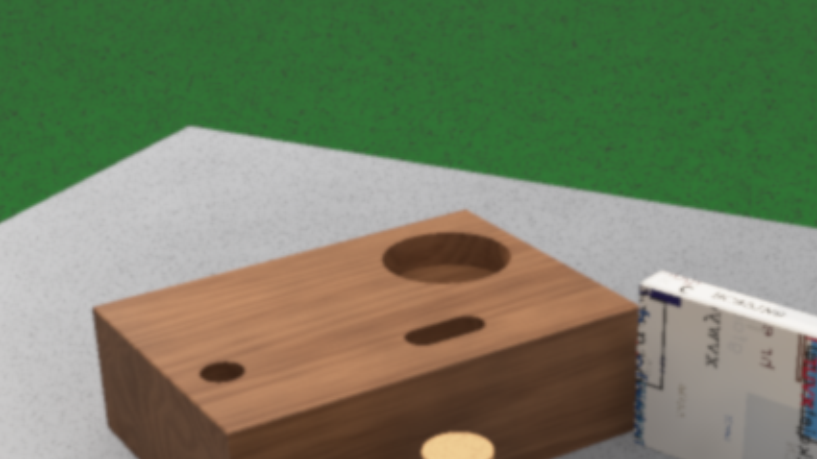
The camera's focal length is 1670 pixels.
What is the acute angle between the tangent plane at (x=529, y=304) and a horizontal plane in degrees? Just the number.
0
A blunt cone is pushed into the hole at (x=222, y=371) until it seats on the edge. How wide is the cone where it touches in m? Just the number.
0.014
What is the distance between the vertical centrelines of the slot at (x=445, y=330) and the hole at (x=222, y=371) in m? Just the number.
0.071
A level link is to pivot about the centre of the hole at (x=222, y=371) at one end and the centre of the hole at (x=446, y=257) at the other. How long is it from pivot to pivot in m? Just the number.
0.106
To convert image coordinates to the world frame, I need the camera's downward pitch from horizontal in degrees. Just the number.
22
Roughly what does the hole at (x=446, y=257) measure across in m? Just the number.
0.044
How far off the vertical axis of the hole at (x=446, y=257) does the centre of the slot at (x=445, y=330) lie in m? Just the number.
0.057
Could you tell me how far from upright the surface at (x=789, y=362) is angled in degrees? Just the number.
0
